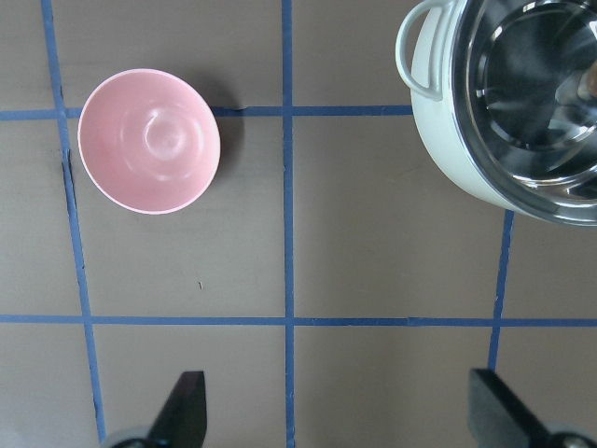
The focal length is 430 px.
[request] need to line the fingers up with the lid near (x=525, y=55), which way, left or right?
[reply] Right
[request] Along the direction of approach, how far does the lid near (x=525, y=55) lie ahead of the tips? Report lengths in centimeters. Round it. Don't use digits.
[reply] Twenty-five centimetres
